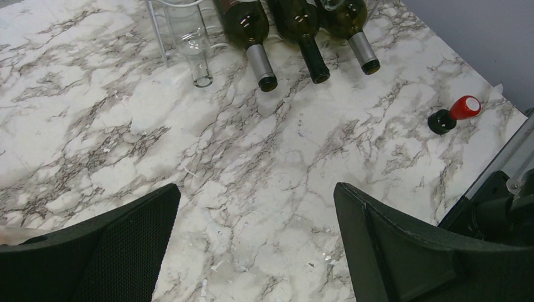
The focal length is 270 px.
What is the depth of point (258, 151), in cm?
41.8
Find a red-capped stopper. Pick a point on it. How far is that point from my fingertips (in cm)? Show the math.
Where the fingertips would meet: pixel (256, 188), depth ≈ 14.9 cm
Red-capped stopper: pixel (456, 113), depth ≈ 43.7 cm
Ahead = object depth − fingertip depth = 43.7 − 14.9 = 28.8 cm
Right of the fingertips ≈ 31.0 cm
Down from the fingertips ≈ -8.5 cm
Distance = √(ahead² + right² + down²) = √(28.8² + 31.0² + (-8.5)²) = 43.2 cm
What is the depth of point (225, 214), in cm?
37.9
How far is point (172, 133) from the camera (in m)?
0.406
